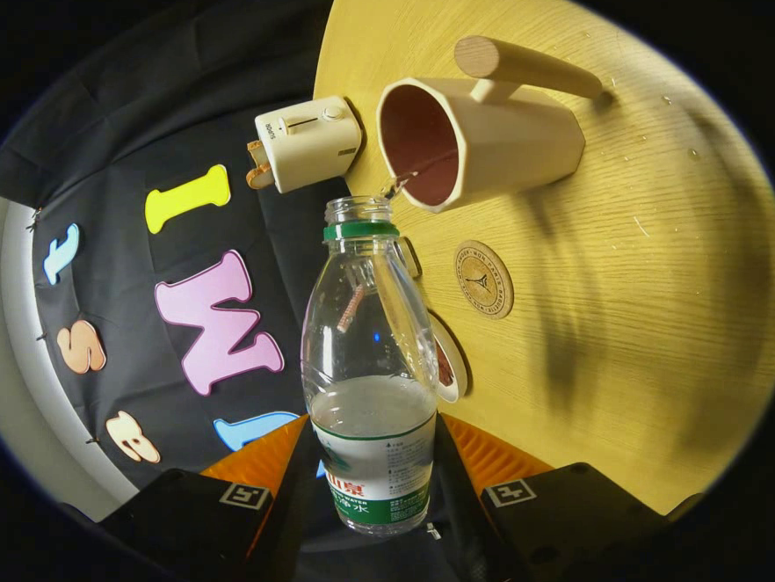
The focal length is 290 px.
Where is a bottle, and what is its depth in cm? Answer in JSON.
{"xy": [370, 366], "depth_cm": 10.3}
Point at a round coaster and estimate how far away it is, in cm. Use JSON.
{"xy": [480, 269], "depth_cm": 29.4}
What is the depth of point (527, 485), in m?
0.063
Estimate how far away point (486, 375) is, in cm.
36.3
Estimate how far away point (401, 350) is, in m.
0.106
